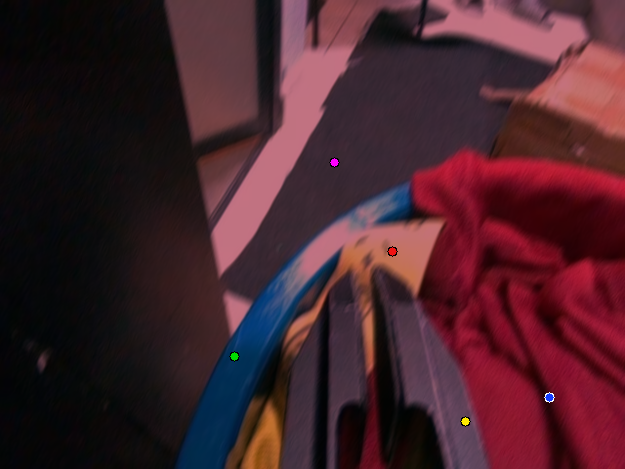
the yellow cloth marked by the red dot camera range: 145 millimetres
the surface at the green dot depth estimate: 138 millimetres
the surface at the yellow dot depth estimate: 67 millimetres
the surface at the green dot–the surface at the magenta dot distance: 886 millimetres
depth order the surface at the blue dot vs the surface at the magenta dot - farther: the surface at the magenta dot
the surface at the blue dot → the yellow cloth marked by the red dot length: 80 millimetres
